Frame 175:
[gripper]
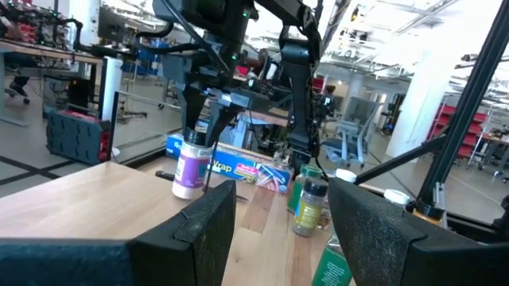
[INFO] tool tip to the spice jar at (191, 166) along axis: 25 cm
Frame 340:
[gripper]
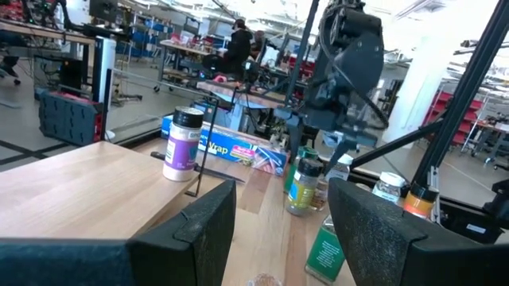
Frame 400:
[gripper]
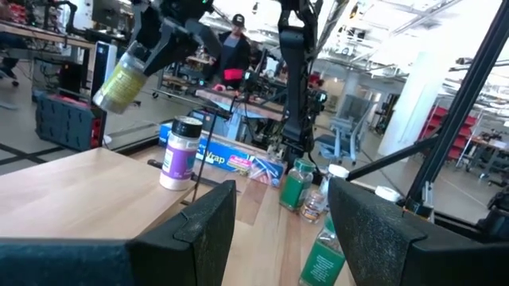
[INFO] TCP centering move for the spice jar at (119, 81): 20 cm to the left; 2 cm up
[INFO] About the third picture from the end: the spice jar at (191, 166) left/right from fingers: 11 cm to the left
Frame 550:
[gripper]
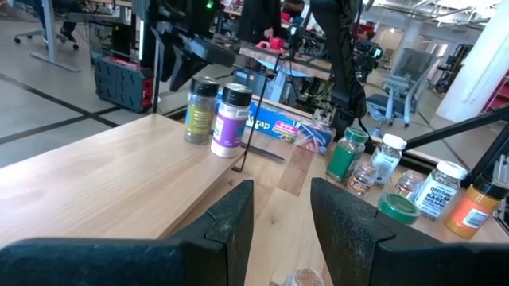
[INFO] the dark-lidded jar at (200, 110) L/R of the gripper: Left
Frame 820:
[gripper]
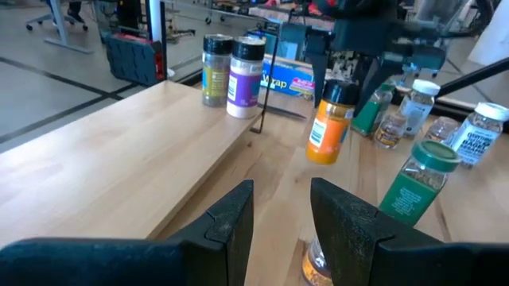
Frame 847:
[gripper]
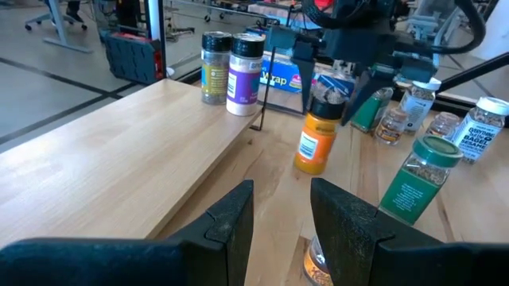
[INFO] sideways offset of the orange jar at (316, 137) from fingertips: 7 cm to the right
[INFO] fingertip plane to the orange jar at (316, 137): 22 cm
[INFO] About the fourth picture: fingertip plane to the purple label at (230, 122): 28 cm
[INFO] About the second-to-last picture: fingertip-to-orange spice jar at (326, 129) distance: 24 cm
